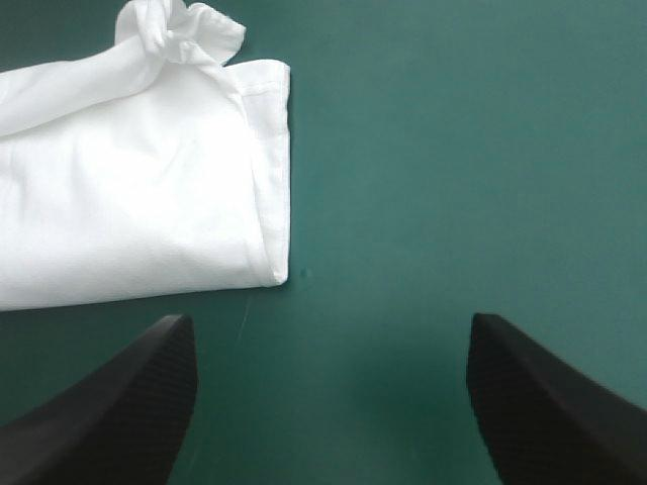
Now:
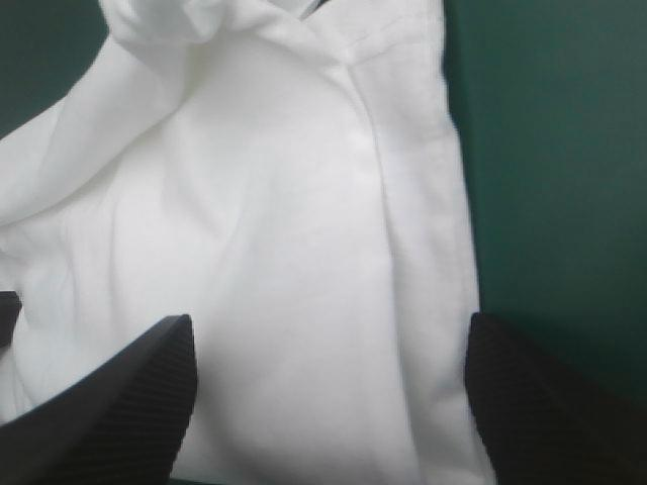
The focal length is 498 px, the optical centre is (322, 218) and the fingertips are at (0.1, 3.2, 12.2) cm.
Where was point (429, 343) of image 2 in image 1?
[266, 220]
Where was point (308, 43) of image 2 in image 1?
[225, 80]
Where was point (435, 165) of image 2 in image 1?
[277, 145]
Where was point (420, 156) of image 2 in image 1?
[271, 141]
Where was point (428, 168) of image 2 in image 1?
[274, 146]
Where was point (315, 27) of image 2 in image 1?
[228, 73]
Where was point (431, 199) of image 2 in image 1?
[273, 160]
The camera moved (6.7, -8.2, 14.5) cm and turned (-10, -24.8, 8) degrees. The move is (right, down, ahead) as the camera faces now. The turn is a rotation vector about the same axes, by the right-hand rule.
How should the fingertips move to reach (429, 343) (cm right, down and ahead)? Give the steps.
In image 1: (266, 220)
Lens distortion: small
Corrected for the turn = (266, 220) rotated by (10, 24.8, -8) degrees = (483, 122)
Shift in y = 122 − 343 = -221 px
Pixels from centre = 122 − 218 = -96 px
Depth = (focal length × move down − pixels from centre × move ahead) ÷ shift = (498 × (-8.2) − (-96) × 14.5) ÷ (-221) = (-4083.6 − (-1392)) ÷ (-221) = -2691.6 ÷ (-221) = 12.2 cm
Right of the camera = (x − centre x) × depth ÷ focal length = (429 − 322) × 12.2 ÷ 498 = 2.6 cm
Down from the camera = (y − centre y) × depth ÷ focal length = (343 − 218) × 12.2 ÷ 498 = 3.1 cm
From the fingertips = (right, down, depth) − fingertips = (2.6, 3.1, 12.2) − (0.1, 3.2, 12.2) = (2.5, -0.1, 0.0) cm
Between the fingers? maybe
